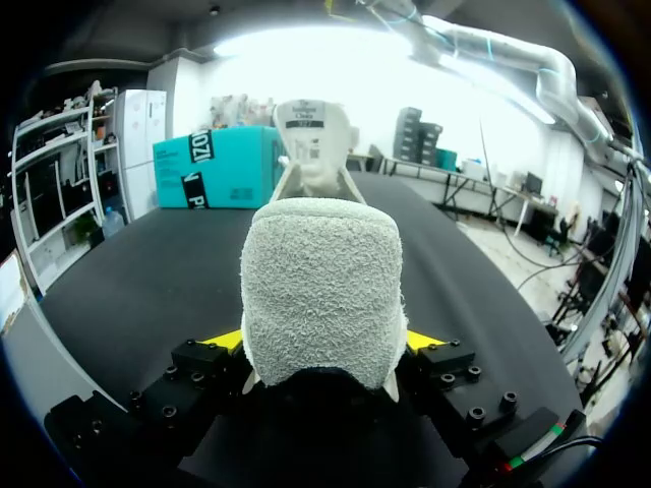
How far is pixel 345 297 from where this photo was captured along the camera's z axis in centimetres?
6.0

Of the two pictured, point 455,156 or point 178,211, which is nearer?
point 178,211

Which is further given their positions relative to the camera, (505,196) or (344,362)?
(505,196)

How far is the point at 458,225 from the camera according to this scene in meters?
2.65

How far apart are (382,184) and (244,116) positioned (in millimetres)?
3011

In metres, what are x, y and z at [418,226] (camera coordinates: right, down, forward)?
(0.173, -0.042, 0.372)

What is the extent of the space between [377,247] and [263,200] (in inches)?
14.16

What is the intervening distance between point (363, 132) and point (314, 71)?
3.945 feet

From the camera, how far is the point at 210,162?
0.34 m

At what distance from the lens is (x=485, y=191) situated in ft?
9.58

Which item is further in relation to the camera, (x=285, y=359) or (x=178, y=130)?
(x=178, y=130)

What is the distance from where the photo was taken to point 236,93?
8.133ft

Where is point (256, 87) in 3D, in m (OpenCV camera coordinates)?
(-1.033, -2.432, 2.451)

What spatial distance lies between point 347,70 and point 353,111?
0.68 metres

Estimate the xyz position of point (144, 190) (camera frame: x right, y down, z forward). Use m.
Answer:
(-2.401, -0.778, 2.031)

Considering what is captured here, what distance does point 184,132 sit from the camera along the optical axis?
2.49 metres

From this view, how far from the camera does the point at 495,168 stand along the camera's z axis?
95.20 inches

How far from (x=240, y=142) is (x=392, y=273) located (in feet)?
1.20

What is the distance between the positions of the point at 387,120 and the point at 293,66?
63.62 inches

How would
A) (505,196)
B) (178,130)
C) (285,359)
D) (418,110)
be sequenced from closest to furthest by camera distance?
(285,359) < (418,110) < (178,130) < (505,196)

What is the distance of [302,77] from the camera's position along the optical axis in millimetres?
2366

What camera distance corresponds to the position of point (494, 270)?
249mm

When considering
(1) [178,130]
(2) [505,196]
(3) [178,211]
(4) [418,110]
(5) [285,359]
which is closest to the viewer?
(5) [285,359]
